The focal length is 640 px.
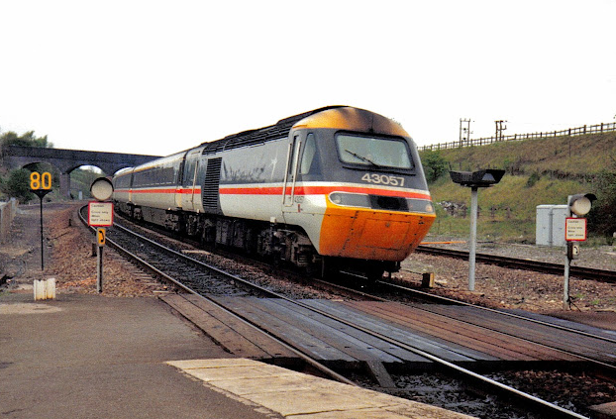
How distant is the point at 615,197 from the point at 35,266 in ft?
85.2

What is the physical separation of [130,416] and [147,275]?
10.5 meters

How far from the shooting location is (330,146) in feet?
40.9

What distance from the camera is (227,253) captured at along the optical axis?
1975cm

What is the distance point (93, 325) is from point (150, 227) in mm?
26513

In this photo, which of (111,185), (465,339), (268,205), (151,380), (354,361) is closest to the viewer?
(151,380)

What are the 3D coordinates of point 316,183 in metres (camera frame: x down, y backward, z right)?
(-0.49, -12.26, 0.16)

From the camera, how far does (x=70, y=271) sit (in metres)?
16.5

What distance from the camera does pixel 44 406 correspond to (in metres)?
4.63

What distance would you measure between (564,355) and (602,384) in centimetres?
76

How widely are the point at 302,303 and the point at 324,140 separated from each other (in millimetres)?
3621

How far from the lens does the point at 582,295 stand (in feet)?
45.1

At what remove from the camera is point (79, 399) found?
15.8 ft

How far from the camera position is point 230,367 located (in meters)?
5.97

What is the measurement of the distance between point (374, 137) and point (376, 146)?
226mm

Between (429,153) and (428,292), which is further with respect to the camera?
(429,153)

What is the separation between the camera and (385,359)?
22.4 ft

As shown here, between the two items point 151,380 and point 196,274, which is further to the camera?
point 196,274

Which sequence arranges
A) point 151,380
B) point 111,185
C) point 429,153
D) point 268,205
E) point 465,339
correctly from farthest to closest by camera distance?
point 429,153 → point 268,205 → point 111,185 → point 465,339 → point 151,380

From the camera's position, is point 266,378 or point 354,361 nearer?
point 266,378

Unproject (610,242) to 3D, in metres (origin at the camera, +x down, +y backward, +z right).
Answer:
(1.41, -27.86, 13.10)

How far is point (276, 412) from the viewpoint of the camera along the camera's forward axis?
15.1 feet

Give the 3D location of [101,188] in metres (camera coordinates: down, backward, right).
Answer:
(-0.37, -11.50, -3.69)
